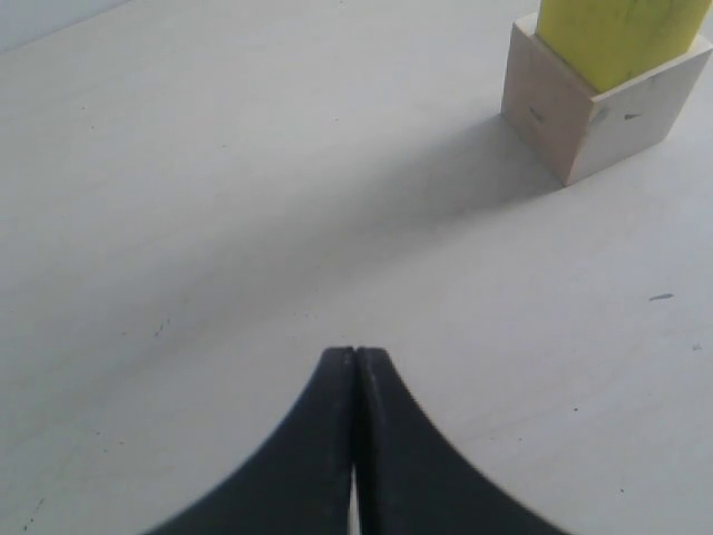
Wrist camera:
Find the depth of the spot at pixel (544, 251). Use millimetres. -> Roughly 346 millimeters from the viewpoint.
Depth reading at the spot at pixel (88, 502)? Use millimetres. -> Estimated at 308 millimeters.
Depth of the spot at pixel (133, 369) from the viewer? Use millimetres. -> Looks like 344 millimeters.
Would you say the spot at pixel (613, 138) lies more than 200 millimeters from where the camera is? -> Yes.
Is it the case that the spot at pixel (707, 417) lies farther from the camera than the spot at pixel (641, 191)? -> No.
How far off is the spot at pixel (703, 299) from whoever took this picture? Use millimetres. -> The depth is 318 millimeters.
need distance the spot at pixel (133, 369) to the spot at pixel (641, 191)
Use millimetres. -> They're about 342 millimeters apart.
